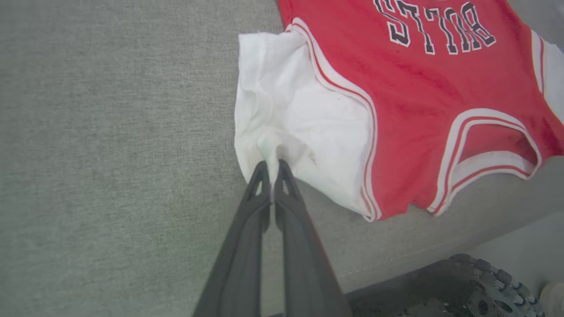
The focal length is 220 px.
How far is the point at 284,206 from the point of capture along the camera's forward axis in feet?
0.249

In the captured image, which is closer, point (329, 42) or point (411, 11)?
point (329, 42)

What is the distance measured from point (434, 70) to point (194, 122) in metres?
0.223

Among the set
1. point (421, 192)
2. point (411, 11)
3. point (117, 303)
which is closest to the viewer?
point (117, 303)

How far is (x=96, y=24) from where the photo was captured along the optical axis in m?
0.143

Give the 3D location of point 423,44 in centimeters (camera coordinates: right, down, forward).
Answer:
(14.4, -10.9, 21.0)

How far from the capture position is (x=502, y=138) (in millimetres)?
207

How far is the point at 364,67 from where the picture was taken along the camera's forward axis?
18.5 centimetres

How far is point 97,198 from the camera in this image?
0.121m

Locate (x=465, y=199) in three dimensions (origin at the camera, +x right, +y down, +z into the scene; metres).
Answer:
(0.170, 0.044, 0.192)

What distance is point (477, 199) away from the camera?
0.645ft

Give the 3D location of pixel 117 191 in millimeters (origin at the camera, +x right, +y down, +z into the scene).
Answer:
(-96, 23, 124)

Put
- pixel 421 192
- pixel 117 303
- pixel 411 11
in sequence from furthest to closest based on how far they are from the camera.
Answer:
pixel 411 11, pixel 421 192, pixel 117 303

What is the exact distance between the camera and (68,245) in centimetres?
11.3

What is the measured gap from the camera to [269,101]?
0.138 meters

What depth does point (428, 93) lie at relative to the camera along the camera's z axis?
7.73 inches

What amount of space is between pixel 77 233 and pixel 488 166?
1.055 feet

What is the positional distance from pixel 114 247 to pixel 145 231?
18 millimetres

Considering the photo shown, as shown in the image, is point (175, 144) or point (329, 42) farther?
point (329, 42)

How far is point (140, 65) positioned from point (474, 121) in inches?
11.17

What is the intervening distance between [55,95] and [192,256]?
13.1 cm

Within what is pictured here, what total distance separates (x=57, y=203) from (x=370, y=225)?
0.200 meters

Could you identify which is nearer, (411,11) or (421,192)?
(421,192)
